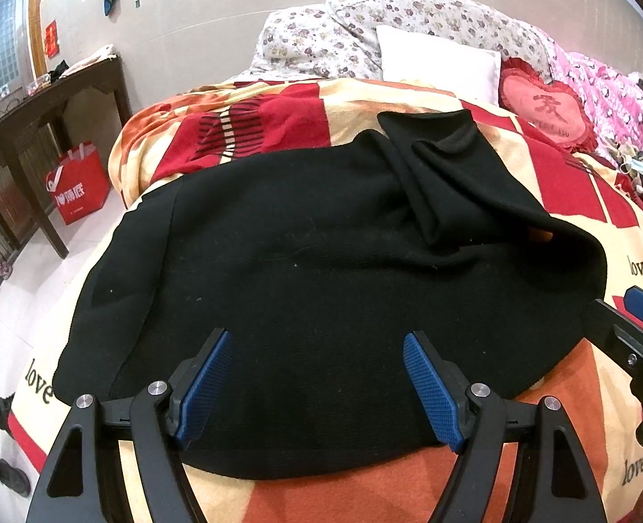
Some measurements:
Measured point to point, the black pants at pixel [321, 278] and point [136, 375] are 13.1 centimetres apart.
The depth of the black pants at pixel [321, 278] is 17.9 centimetres.
In the real scene, point [366, 36] and point [329, 311] are separated by 89.7 centimetres, point to point.
Point [329, 311] lies at roughly 16.4 centimetres from the camera.
The straight-line distance between point [101, 263] and point [181, 412] is 16.4 centimetres.
The picture puts point [101, 263] at a depth of 15.9 centimetres.
